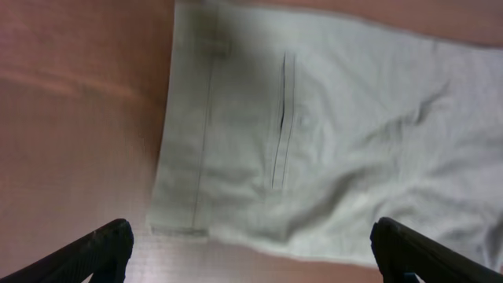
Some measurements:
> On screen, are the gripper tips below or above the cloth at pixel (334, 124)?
Below.
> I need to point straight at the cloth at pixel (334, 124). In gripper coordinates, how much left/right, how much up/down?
Right 9.0 cm / down 3.5 cm.
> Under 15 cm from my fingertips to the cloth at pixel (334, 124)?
No.
